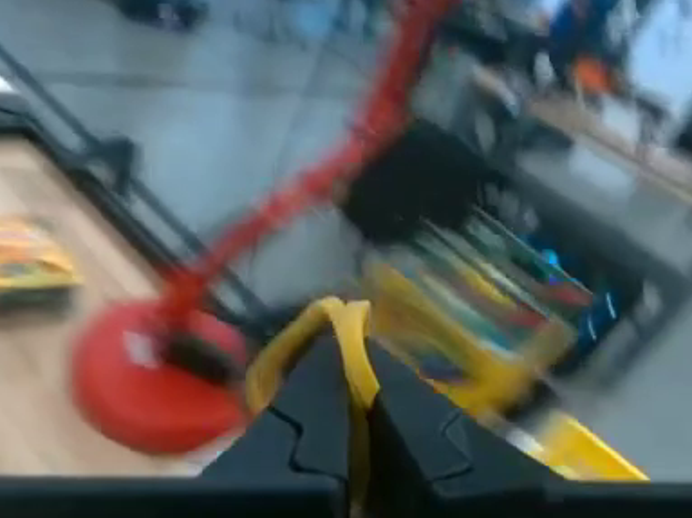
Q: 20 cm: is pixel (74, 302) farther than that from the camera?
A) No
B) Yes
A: B) Yes
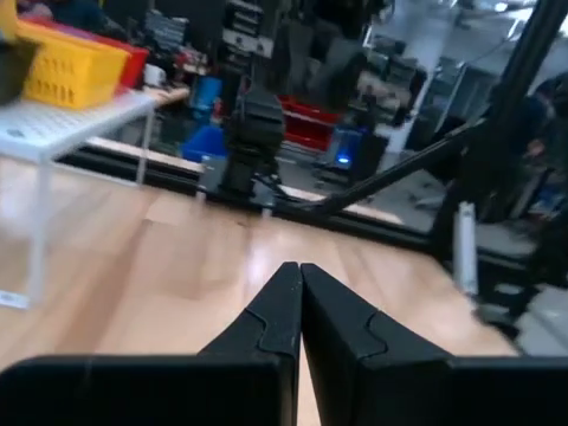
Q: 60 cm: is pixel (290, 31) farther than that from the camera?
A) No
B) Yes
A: A) No
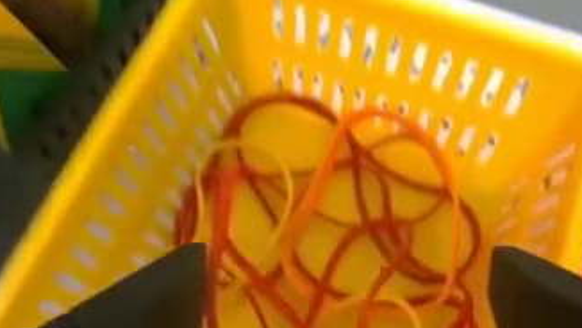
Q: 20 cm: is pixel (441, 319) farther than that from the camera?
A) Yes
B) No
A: B) No
